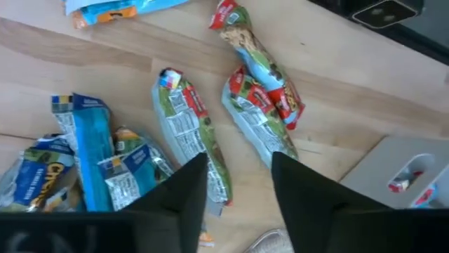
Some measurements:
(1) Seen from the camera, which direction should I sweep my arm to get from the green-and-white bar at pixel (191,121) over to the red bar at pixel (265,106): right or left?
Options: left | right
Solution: right
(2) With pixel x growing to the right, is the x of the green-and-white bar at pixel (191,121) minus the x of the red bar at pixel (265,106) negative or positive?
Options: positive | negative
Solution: negative
